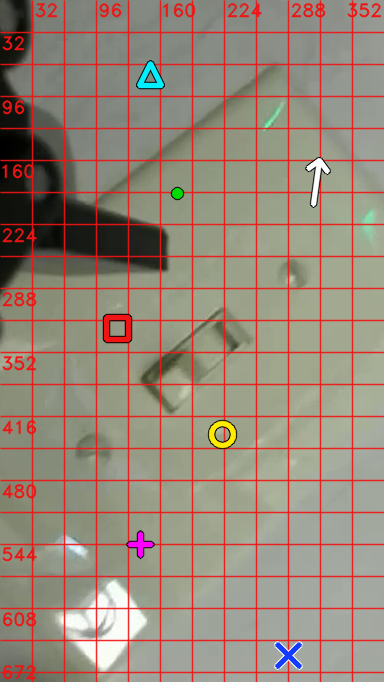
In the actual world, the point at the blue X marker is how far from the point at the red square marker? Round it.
about 8 cm
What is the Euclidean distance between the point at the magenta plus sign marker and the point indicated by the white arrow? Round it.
about 10 cm
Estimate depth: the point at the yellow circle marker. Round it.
about 21 cm
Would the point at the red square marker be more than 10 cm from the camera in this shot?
yes
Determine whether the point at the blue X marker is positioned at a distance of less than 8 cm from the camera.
no
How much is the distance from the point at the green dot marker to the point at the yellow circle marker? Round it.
about 5 cm
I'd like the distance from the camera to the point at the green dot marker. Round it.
about 21 cm
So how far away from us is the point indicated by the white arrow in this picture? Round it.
about 22 cm
